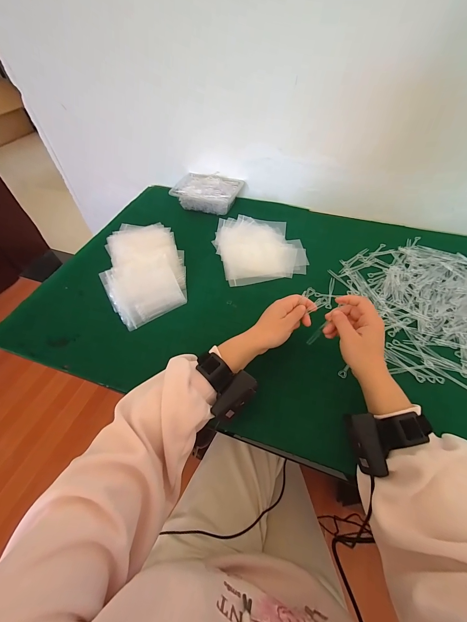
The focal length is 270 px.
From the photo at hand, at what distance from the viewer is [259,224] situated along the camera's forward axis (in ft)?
2.11

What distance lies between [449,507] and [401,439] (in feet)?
0.24

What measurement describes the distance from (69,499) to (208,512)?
0.947 ft

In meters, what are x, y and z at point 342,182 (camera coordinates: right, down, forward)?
(0.268, -0.316, 0.655)

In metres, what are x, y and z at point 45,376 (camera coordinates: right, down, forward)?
(-0.839, 0.291, 1.192)

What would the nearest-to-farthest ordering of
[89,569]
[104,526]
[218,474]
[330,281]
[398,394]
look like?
[89,569]
[104,526]
[398,394]
[218,474]
[330,281]

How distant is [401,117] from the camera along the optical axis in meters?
0.55

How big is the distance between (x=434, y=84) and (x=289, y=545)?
2.900ft

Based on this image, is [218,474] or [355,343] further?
[218,474]

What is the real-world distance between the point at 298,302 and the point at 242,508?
0.37 meters

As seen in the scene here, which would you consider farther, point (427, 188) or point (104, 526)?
point (427, 188)

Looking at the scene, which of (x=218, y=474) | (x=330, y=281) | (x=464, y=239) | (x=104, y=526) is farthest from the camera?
(x=464, y=239)

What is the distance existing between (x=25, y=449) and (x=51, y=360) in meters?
0.89

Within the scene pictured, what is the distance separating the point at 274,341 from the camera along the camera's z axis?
16.01 inches

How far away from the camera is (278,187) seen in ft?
2.34

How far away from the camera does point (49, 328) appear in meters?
0.48

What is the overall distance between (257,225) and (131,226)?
1.018 feet

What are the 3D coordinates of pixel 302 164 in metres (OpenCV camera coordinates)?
(0.168, -0.359, 0.654)

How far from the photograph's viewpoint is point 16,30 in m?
0.61

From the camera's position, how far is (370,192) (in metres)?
0.65

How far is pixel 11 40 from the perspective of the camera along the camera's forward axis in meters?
0.63

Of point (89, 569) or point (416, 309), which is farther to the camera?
point (416, 309)

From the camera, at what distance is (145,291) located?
515 mm
